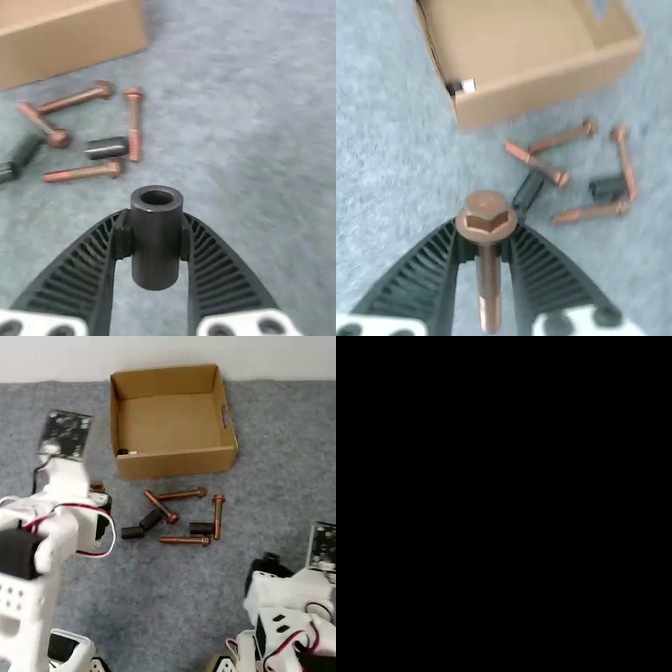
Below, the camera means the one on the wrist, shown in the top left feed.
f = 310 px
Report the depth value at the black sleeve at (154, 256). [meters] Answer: Roughly 0.123 m.
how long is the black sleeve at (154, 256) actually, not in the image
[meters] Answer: Roughly 0.043 m.
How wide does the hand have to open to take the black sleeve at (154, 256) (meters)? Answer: 0.019 m or so.
